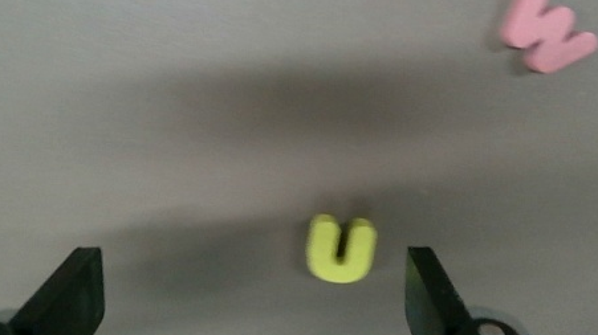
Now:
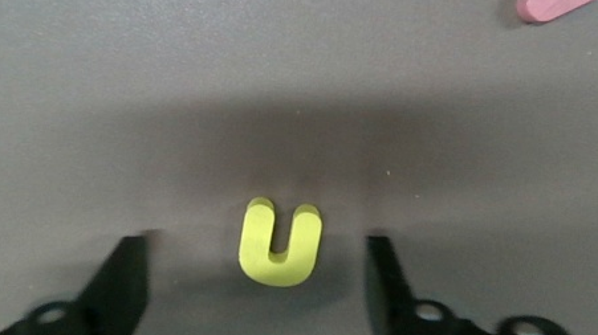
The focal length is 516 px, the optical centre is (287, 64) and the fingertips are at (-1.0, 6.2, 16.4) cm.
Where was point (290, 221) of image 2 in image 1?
[348, 231]
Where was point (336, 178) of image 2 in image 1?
[383, 198]
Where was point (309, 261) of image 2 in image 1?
[365, 264]
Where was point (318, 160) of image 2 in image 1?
[369, 185]
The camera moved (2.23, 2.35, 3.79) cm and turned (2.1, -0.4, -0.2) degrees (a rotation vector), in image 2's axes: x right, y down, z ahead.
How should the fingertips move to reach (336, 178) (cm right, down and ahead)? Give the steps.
Same point in image 1: (383, 198)
Lens distortion: small
With the camera's turn undone = (383, 198) rotated by (-2.1, 0.4, 0.2) degrees = (387, 219)
Shift in x = 387 - 336 = 51 px
Pixels from centre = 387 - 287 = 100 px
Depth = (focal length * move right - pixels from centre * move ahead) / shift = (516 * 2.23 - 100 * 3.79) / 51 = (1150.68 - 379) / 51 = 771.68 / 51 = 15.1 cm
Right of the camera = (x - centre x) * depth / focal length = (336 - 287) * 15.1 / 516 = 1.4 cm
Down from the camera = (y - centre y) * depth / focal length = (178 - 64) * 15.1 / 516 = 3.3 cm
Offset = (right, down, depth) - fingertips = (1.4, 3.3, 15.1) - (-1.0, 6.2, 16.4) = (2.4, -2.9, -1.3) cm
Would the fingertips close on that exact spot? no
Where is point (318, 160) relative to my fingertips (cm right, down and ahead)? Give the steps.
Same point in image 1: (369, 185)
Lens distortion: small
With the camera's turn undone = (369, 185) rotated by (-2.1, 0.4, 0.2) degrees = (373, 206)
Shift in x = 373 - 318 = 55 px
Pixels from centre = 373 - 287 = 86 px
Depth = (focal length * move right - pixels from centre * move ahead) / shift = (516 * 2.23 - 86 * 3.79) / 55 = (1150.68 - 325.94) / 55 = 824.74 / 55 = 15.0 cm
Right of the camera = (x - centre x) * depth / focal length = (318 - 287) * 15.0 / 516 = 0.9 cm
Down from the camera = (y - centre y) * depth / focal length = (160 - 64) * 15.0 / 516 = 2.8 cm
Offset = (right, down, depth) - fingertips = (0.9, 2.8, 15.0) - (-1.0, 6.2, 16.4) = (1.9, -3.4, -1.4) cm
Would the fingertips close on that exact spot? no
